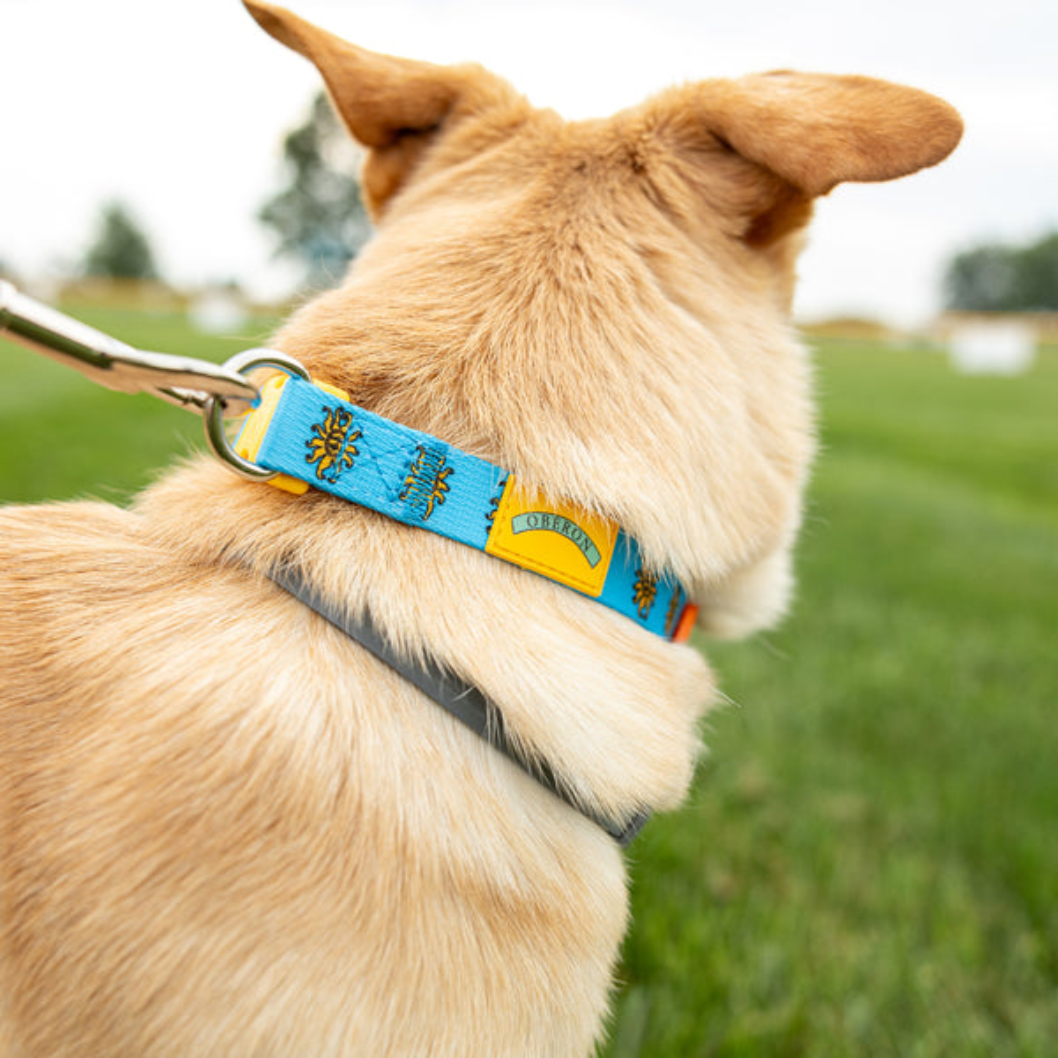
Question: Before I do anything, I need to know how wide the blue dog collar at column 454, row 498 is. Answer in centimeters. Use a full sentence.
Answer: The blue dog collar at column 454, row 498 has a width of 2.3 centimeters.

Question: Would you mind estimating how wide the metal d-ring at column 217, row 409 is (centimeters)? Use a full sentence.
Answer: The real width of the metal d-ring at column 217, row 409 is roughly 3.2 centimeters.

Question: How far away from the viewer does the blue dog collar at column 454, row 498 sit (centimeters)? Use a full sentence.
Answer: Relative to the camera, the blue dog collar at column 454, row 498 sits at a depth of 37.5 centimeters.

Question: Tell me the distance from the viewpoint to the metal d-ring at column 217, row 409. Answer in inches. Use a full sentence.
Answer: Seen from the camera, the metal d-ring at column 217, row 409 lies at a depth of 14.6 inches.

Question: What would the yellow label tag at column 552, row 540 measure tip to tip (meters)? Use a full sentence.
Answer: The length of the yellow label tag at column 552, row 540 is about 0.035 meters.

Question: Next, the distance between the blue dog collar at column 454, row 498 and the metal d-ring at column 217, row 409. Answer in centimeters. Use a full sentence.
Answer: Measured in 3D, the distance from the blue dog collar at column 454, row 498 to the metal d-ring at column 217, row 409 is 6.8 centimeters.

